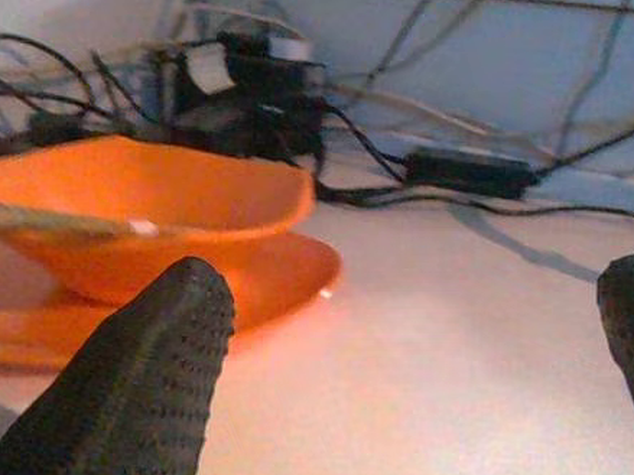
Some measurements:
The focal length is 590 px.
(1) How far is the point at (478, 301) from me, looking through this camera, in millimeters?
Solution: ~369 mm.
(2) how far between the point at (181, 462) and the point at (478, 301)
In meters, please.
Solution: ~0.317 m.
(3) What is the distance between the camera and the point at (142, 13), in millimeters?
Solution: ~712 mm.
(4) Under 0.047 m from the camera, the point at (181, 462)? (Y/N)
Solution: N.
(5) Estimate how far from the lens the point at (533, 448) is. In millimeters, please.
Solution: ~242 mm.
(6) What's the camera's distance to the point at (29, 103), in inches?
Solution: ~23.0 in.
